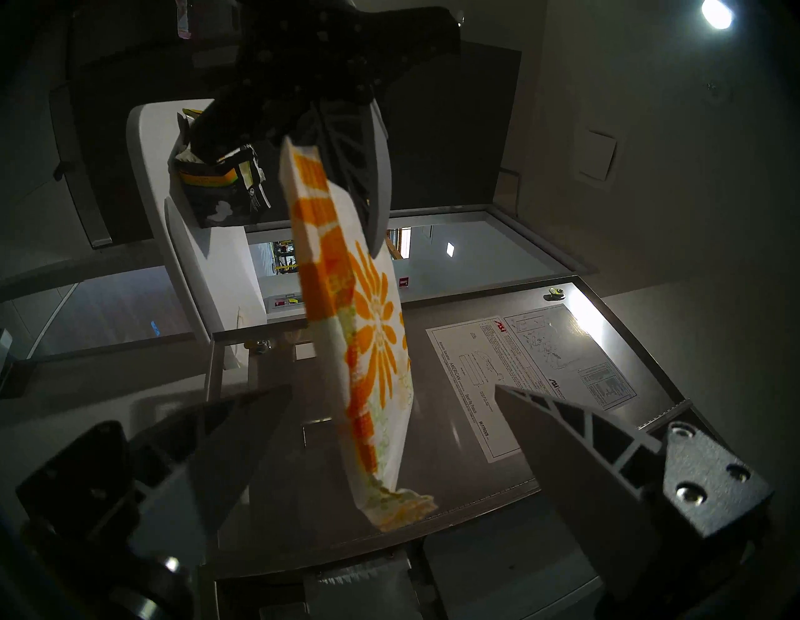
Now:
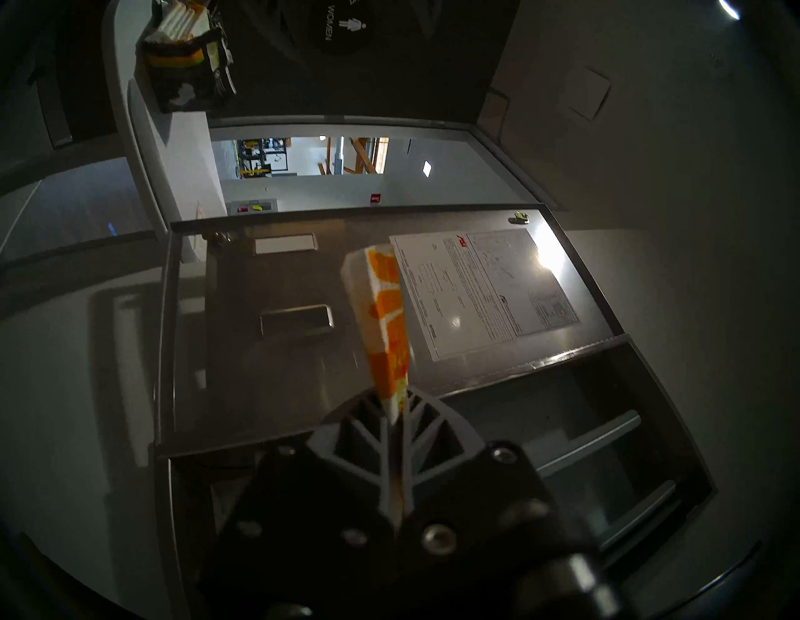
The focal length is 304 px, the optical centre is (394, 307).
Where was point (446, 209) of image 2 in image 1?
[479, 295]
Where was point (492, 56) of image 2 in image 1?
[498, 138]
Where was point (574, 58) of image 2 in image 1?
[576, 124]
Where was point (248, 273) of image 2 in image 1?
[290, 380]
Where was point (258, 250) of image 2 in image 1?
[297, 356]
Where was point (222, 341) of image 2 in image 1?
[265, 455]
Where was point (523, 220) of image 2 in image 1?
[559, 296]
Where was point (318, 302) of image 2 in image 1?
hidden
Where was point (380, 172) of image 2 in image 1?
[406, 256]
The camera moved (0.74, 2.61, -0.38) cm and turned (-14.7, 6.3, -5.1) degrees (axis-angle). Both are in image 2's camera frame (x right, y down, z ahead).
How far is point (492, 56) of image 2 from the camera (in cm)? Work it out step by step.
Match in image 1: (498, 138)
Lens distortion: too large to triangulate
Depth ≈ 152.0 cm
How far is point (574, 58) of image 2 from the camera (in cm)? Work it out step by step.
Match in image 1: (576, 124)
Lens distortion: too large to triangulate
Depth ≈ 134.1 cm
